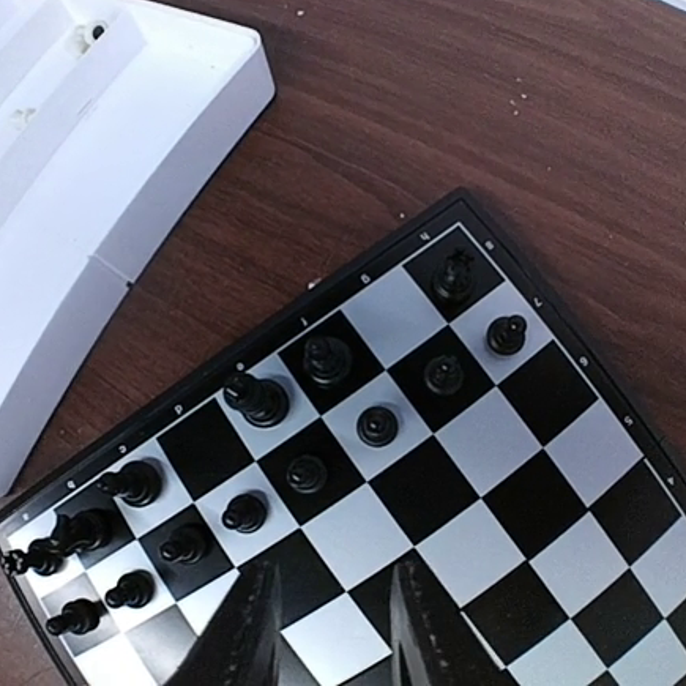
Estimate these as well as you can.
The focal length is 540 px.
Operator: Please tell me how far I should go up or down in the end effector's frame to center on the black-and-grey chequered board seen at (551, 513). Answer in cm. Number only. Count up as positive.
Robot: -6.2
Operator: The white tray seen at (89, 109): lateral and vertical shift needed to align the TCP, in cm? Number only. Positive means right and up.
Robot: -14.5, 7.9
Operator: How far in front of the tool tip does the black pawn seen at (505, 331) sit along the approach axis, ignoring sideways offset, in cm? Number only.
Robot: 11.3
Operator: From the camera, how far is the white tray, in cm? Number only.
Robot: 28.6
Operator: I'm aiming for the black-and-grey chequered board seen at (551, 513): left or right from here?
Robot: right
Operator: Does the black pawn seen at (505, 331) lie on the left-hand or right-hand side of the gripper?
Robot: right
